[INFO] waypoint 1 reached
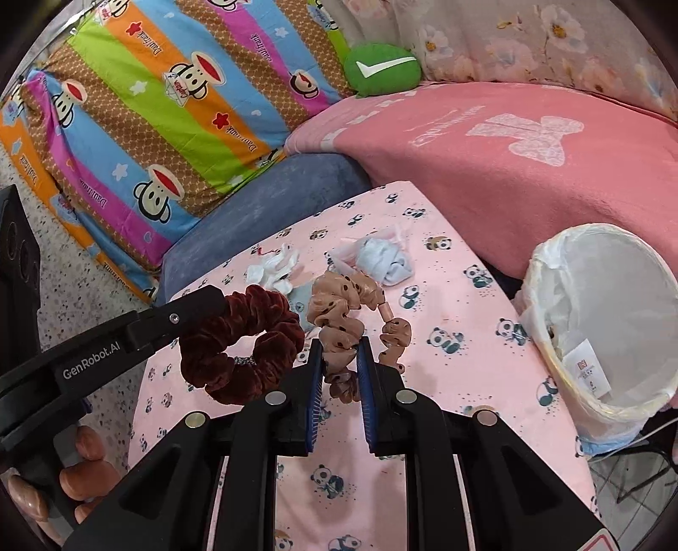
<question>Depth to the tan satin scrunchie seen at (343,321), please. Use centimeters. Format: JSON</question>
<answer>{"answer_cm": 11.8}</answer>
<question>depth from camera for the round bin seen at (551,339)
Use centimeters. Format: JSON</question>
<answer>{"answer_cm": 18.6}</answer>
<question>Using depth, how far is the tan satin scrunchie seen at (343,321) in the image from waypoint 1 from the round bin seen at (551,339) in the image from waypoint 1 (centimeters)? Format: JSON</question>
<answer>{"answer_cm": 21.1}</answer>
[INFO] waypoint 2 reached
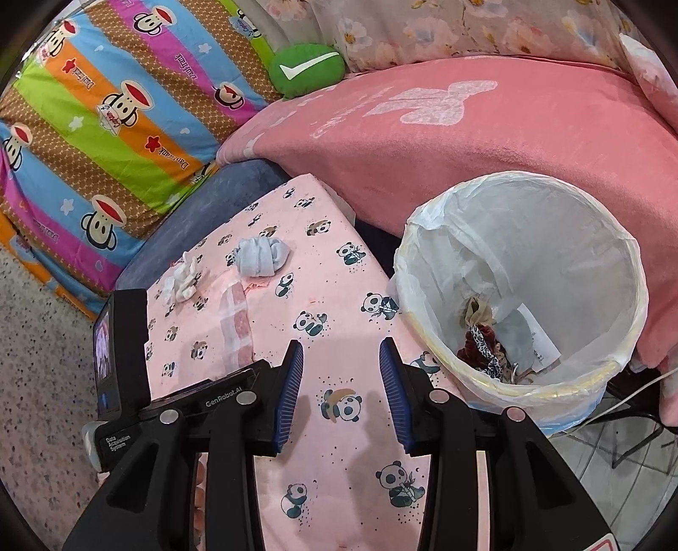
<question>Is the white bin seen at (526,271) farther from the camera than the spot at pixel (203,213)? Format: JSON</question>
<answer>{"answer": false}</answer>
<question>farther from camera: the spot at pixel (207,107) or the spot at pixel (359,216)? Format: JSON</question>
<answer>{"answer": "spot at pixel (207,107)"}</answer>
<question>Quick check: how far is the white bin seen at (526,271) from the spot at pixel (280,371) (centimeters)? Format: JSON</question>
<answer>{"answer_cm": 37.4}</answer>
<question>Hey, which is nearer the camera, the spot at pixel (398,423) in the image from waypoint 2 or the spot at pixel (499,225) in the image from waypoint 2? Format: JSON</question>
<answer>{"answer": "spot at pixel (398,423) in the image from waypoint 2"}</answer>
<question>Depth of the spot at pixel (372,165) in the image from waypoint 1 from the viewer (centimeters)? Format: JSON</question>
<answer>{"answer_cm": 64.9}</answer>
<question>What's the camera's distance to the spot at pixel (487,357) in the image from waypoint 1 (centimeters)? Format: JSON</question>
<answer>{"answer_cm": 21.2}</answer>
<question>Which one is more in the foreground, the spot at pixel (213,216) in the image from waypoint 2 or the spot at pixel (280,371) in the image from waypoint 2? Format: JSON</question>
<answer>{"answer": "spot at pixel (280,371) in the image from waypoint 2"}</answer>
